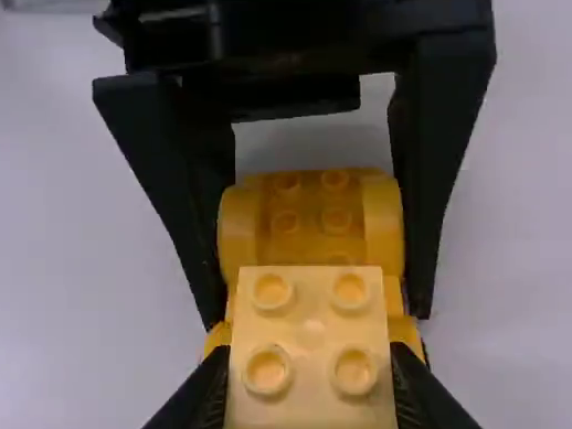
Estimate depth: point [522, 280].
From the viewpoint of this photo, point [522, 280] is 0.143 meters away.
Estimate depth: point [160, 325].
From the viewpoint of this photo, point [160, 325] is 0.152 meters away.
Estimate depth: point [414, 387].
From the viewpoint of this photo, point [414, 387] is 0.071 meters away.
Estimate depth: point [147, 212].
From the viewpoint of this photo, point [147, 212] is 0.181 meters away.
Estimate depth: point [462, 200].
From the viewpoint of this photo, point [462, 200] is 0.164 meters away.
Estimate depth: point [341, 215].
From the viewpoint of this photo, point [341, 215] is 0.128 meters away.
